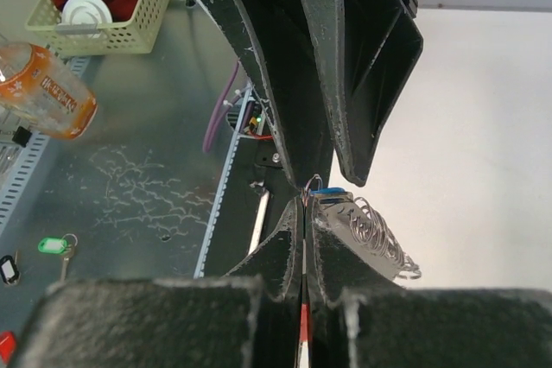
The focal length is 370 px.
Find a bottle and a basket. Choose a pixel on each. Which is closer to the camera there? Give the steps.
Bottle: pixel (34, 88), depth ≈ 53.2 cm
Basket: pixel (104, 19), depth ≈ 68.3 cm
Compare the depths: 53.2 < 68.3
Answer: bottle
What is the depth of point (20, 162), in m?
0.633
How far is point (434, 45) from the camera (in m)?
0.638
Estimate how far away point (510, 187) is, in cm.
51.8
